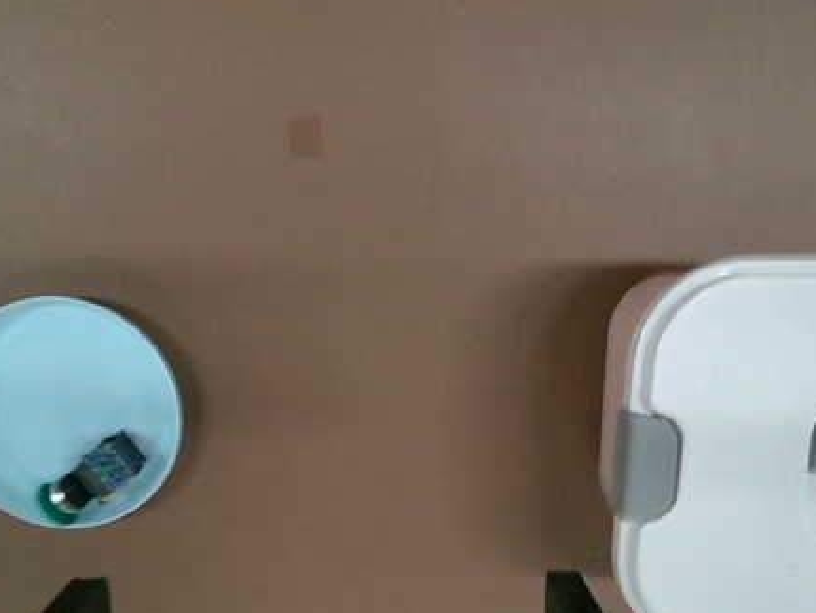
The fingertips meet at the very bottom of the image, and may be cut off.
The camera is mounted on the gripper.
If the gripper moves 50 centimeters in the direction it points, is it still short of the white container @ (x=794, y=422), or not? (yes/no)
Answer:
No.
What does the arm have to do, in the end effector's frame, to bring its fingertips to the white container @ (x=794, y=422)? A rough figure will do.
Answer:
It's 25 centimeters to the right, 2 centimeters down and 25 centimeters forward.
